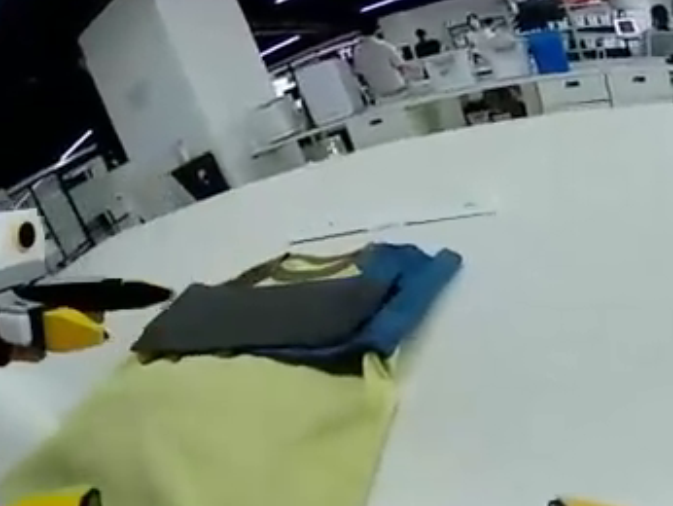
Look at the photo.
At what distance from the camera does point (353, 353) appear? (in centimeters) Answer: 27.7 cm
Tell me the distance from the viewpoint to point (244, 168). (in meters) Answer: 2.915 m
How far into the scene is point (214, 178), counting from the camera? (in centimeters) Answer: 274.3 cm
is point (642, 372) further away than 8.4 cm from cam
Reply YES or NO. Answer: YES
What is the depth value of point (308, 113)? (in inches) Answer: 100.9 in
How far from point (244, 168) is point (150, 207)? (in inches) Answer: 38.2 in
